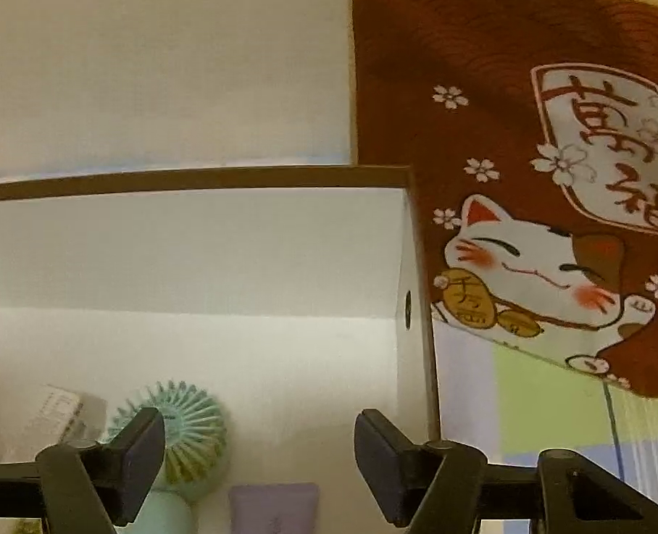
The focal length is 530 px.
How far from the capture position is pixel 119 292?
340 millimetres

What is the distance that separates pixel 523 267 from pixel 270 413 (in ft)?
0.538

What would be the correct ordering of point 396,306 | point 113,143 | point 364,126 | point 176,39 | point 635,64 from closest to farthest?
1. point 635,64
2. point 364,126
3. point 396,306
4. point 176,39
5. point 113,143

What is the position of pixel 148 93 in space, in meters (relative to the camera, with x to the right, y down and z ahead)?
(-0.155, -0.155, 0.441)

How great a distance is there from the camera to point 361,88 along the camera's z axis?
0.267m

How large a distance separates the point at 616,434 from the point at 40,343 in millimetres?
382

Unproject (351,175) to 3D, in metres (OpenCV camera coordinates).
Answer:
(0.012, -0.046, 0.269)

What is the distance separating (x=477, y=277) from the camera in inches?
12.06

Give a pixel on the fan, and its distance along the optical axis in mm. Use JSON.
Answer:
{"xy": [182, 427], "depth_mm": 256}

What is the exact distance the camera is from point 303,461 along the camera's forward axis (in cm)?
27.8

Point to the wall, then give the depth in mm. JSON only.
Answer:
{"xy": [143, 6], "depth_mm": 385}

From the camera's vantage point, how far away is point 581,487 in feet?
0.260

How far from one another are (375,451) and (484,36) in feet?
0.602

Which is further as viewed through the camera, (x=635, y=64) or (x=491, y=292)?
(x=491, y=292)

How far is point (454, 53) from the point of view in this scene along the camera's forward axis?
229 millimetres

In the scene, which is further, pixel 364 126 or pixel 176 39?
pixel 176 39

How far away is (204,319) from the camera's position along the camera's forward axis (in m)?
0.348

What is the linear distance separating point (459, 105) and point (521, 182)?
0.159ft

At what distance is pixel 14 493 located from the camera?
0.245 ft
